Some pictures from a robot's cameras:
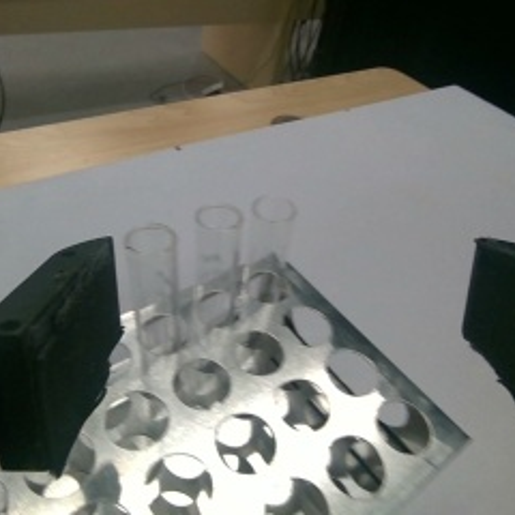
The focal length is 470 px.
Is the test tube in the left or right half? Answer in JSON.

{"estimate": "left"}

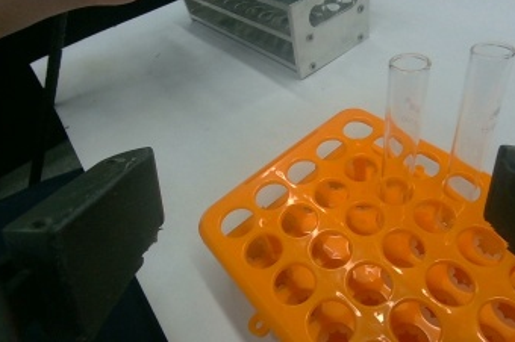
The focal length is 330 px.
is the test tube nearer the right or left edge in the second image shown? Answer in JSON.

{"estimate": "right"}

